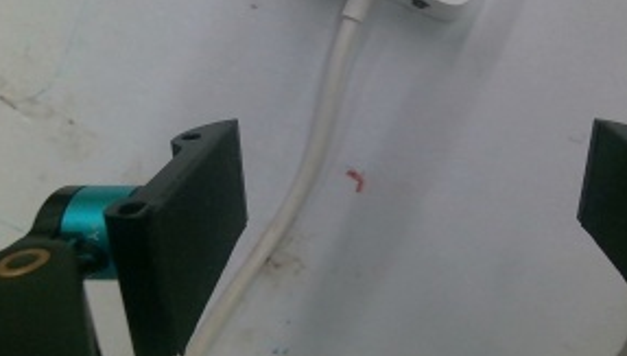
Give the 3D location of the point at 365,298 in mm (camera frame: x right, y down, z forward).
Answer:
(26, 57, 229)

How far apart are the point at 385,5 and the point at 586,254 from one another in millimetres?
148

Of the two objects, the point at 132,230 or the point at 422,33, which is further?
the point at 422,33

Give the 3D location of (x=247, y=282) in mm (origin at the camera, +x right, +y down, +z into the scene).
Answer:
(-30, 50, 237)

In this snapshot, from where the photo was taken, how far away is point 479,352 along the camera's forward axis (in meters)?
0.22

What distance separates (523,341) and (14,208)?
256 millimetres

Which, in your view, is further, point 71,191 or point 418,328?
point 418,328

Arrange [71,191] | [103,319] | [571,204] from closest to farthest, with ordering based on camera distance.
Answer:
1. [71,191]
2. [571,204]
3. [103,319]

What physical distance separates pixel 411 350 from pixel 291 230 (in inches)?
3.19

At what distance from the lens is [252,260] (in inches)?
9.24

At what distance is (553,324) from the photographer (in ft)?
0.70

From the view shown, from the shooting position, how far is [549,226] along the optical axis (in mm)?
209

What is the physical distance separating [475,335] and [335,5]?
168 mm

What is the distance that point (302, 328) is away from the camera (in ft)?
0.78

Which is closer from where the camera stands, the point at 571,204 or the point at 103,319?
the point at 571,204

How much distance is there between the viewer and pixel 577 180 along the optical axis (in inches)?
8.04

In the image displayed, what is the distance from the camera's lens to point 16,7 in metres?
0.24

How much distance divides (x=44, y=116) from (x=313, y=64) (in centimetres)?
13.5

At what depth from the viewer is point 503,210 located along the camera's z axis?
0.696 feet

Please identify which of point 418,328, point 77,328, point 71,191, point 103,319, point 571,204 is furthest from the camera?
point 103,319

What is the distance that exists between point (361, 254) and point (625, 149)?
0.492 ft

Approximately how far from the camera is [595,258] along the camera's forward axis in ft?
0.68

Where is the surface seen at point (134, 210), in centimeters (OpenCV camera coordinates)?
(-2.8, 0.5, 7.9)
